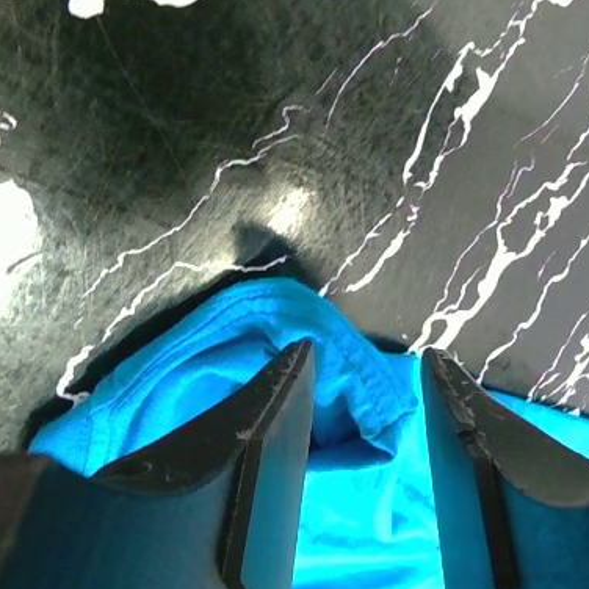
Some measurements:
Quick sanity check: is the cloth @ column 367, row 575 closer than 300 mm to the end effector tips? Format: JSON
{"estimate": true}
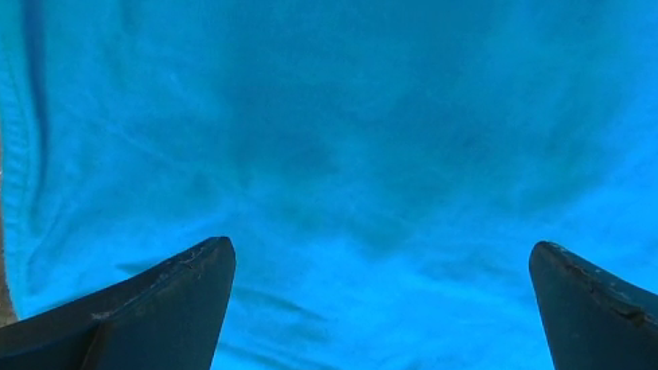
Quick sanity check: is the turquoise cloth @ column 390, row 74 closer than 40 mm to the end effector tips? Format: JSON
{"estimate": false}
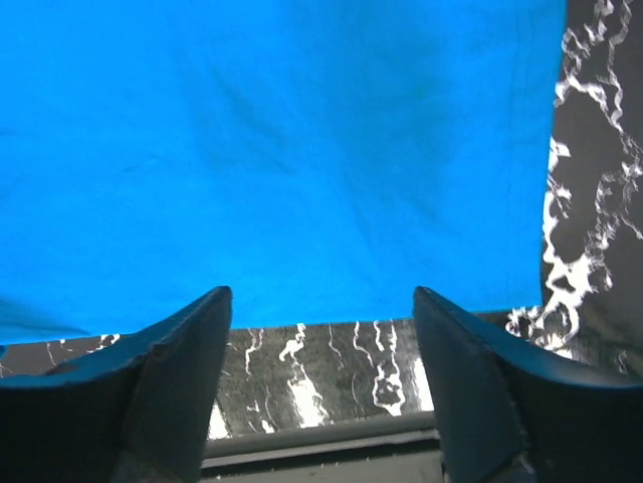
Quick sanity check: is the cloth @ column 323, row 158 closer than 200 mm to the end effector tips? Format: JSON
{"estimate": true}
